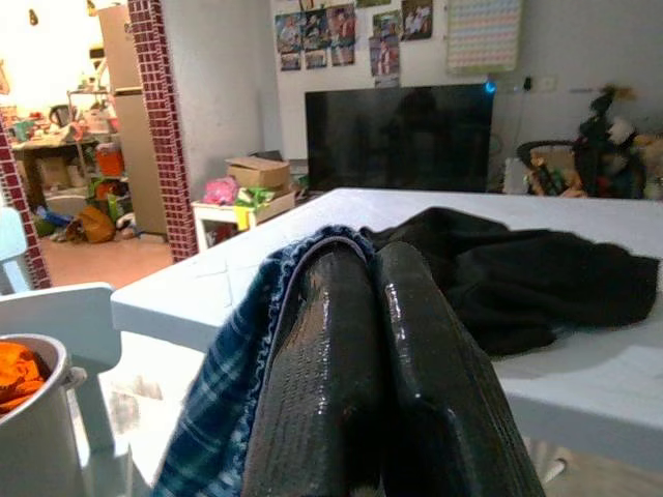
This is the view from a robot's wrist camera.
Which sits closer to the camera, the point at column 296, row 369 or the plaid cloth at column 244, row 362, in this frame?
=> Should be the point at column 296, row 369.
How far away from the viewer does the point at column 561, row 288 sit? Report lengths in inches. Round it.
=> Roughly 16in from the viewpoint.
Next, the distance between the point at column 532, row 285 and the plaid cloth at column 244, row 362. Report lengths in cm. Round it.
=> It's about 36cm.
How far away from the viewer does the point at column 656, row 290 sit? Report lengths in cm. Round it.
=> It's about 42cm away.
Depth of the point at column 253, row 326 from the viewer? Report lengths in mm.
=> About 98mm from the camera.
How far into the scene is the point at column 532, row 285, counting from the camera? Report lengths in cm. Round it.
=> Maybe 39cm.
